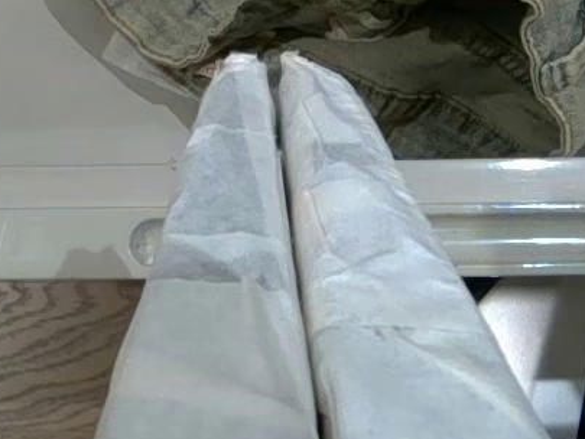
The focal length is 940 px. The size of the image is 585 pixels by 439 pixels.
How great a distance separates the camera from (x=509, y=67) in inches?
16.17

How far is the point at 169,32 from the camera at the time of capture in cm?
43.2

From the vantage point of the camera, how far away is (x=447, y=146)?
456mm

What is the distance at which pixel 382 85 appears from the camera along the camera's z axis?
0.420m
